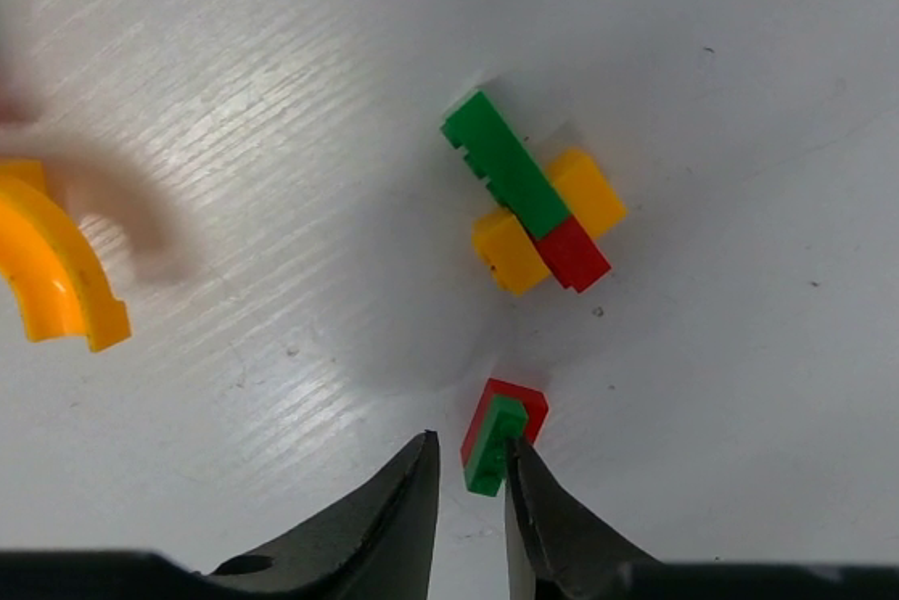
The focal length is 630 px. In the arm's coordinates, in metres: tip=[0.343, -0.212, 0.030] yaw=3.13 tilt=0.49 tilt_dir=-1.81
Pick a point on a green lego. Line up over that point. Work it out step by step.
Green lego: at (499, 160)
Where the gripper would land: (464, 408)
Error right in the image ≈ 0.007 m
Error up in the image ≈ 0.064 m
Image right, in the arm's axes = (cos(yaw), sin(yaw)) = (cos(3.13), sin(3.13)) = (-1.000, 0.012)
Image up, in the arm's axes = (-sin(yaw), cos(yaw)) = (-0.012, -1.000)
Move = error right · image right + error up · image up = 0.007 · (-1.000, 0.012) + 0.064 · (-0.012, -1.000) = (-0.008, -0.064) m
Target = tip + move = (0.343, -0.212) + (-0.008, -0.064) = (0.335, -0.276) m
Distance to move = √((-0.008)² + (-0.064)²) = 0.064 m
Lined up before the move (within 0.02 m)? 0.064 ≥ 0.02, so no
